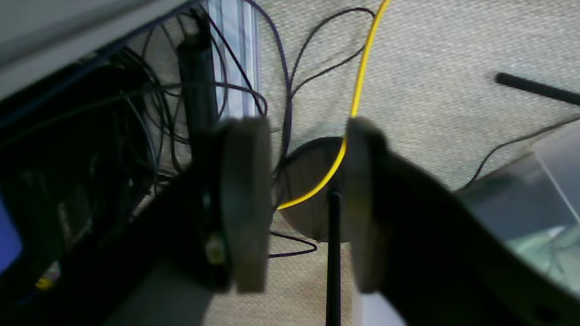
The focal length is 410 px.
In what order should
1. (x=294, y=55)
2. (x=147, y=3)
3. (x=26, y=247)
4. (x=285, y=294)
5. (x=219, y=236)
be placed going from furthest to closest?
1. (x=285, y=294)
2. (x=294, y=55)
3. (x=26, y=247)
4. (x=147, y=3)
5. (x=219, y=236)

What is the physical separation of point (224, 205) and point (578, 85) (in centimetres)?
69.0

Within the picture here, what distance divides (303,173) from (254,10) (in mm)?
265

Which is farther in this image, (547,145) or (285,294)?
(285,294)

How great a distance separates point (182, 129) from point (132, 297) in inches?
25.59

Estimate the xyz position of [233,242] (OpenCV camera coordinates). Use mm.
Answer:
(-13, 18, 92)

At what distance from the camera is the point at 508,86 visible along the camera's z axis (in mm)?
615

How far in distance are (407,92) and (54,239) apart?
0.52m

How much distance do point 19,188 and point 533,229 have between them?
67.1cm

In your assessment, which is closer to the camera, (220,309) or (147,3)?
(147,3)

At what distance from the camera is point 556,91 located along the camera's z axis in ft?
1.98

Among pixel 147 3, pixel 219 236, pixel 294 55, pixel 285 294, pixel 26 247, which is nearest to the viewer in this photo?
pixel 219 236

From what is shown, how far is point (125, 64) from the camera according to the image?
66.0 centimetres

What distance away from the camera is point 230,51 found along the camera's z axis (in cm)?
61.6

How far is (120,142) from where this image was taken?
2.084ft

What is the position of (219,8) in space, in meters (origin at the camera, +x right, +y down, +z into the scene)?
(-0.098, -0.217, 0.589)

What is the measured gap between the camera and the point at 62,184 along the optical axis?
51.2 centimetres

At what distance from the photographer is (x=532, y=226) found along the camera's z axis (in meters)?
0.61

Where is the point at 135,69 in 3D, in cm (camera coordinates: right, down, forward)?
(-24.2, -14.7, 66.3)

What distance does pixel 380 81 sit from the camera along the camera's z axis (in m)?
0.63

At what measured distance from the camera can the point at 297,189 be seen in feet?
2.29

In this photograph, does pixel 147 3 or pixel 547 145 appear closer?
pixel 147 3

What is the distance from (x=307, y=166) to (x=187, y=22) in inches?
11.34
